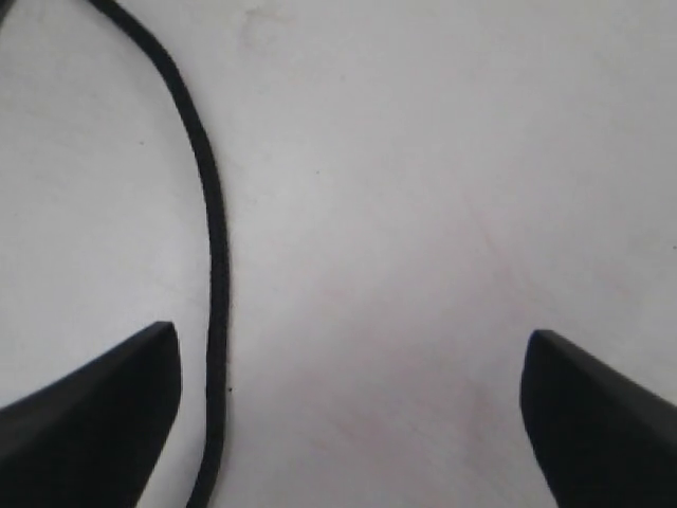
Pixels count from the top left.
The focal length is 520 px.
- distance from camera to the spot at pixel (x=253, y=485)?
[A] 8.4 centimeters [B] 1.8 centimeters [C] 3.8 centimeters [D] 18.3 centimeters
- [D]
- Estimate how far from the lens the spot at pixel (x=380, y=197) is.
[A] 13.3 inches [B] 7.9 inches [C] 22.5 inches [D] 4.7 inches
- [B]
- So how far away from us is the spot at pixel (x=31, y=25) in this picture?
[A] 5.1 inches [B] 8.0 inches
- [B]
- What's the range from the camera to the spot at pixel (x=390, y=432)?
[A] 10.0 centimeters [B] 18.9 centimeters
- [B]
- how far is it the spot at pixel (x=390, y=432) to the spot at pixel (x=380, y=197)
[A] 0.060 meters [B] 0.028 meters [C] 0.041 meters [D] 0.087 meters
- [D]
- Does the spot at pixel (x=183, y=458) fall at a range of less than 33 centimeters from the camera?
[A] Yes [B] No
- [A]
